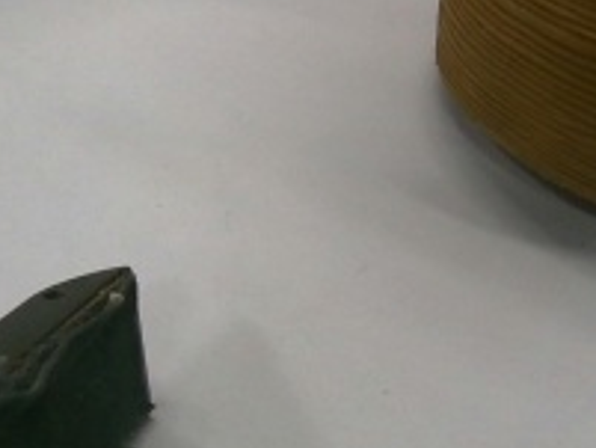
Input: Tell me the distance between the spot at pixel (306, 19) and the spot at pixel (553, 422). I need it in centimetres. A rough figure will do.
Output: 12 cm
Input: distance camera the spot at pixel (143, 232)
I need it in centimetres. A rough figure will do.
Output: 12 cm
Input: Report the depth value at the spot at pixel (464, 19). I need it in centimetres. A rough figure will do.
Output: 11 cm
Input: Is the spot at pixel (306, 19) or the spot at pixel (389, 422) the nearer one?
Output: the spot at pixel (389, 422)
Input: Which one's further back, the spot at pixel (54, 45) or the spot at pixel (553, 422)?
Output: the spot at pixel (54, 45)
Input: From this vantage point, how far off is the spot at pixel (140, 102) in centimetres? A rough figure will do.
Output: 15 cm
